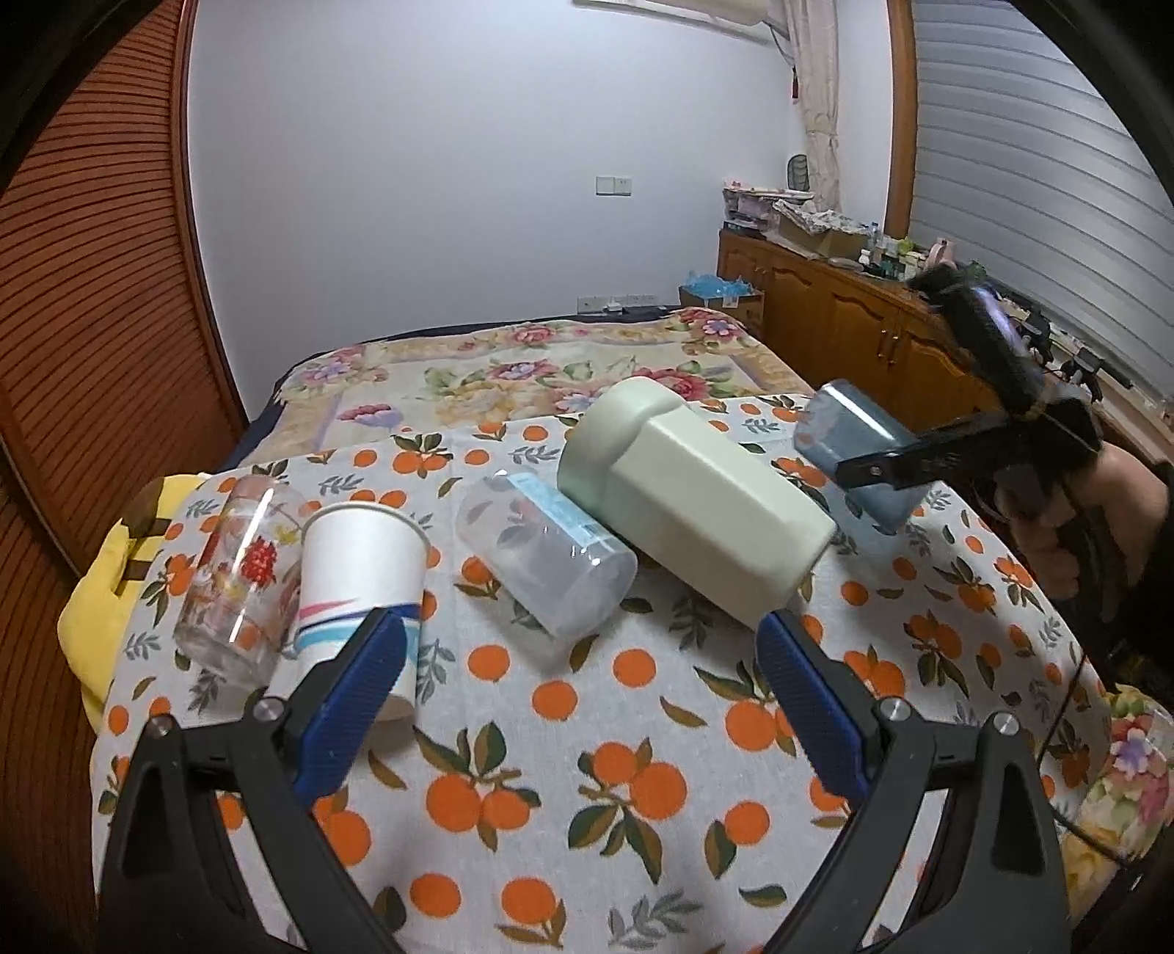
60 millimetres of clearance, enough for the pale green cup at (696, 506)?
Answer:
Nope
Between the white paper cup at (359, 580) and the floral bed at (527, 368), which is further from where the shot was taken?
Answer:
floral bed
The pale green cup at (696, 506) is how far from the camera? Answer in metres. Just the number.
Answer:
0.202
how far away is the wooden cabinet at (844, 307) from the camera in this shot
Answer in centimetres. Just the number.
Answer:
136.0
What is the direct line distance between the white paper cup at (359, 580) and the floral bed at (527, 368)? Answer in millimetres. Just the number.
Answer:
969
